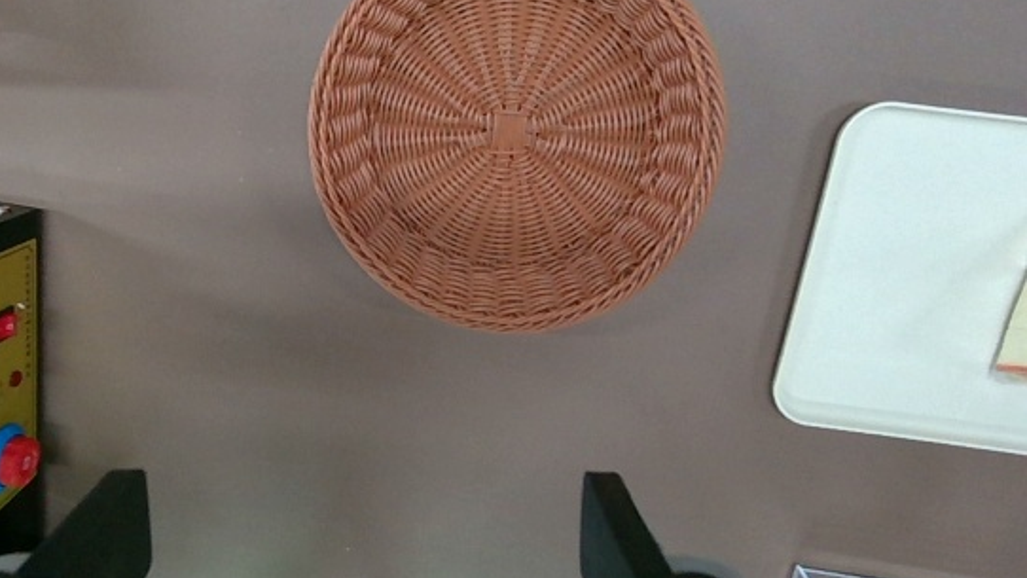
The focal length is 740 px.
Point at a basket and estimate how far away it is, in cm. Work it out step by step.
Pixel: (366, 124)
Edges: (309, 124), (724, 124)
Apparent size = 724 - 309 = 415 px
Real size: about 29.0 cm
Distance from the camera = focal length * real size / apparent size = 740 * 29.0 / 415 = 51.7 cm
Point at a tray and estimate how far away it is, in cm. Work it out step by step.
Pixel: (895, 296)
Edges: (896, 436), (936, 106)
Apparent size = sqrt((936 - 896)^2 + (436 - 106)^2) = 332 px
Real size: about 27.0 cm
Distance from the camera = focal length * real size / apparent size = 740 * 27.0 / 332 = 60.2 cm
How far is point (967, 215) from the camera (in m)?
0.56
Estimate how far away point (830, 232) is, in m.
0.57
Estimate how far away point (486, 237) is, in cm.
58.3
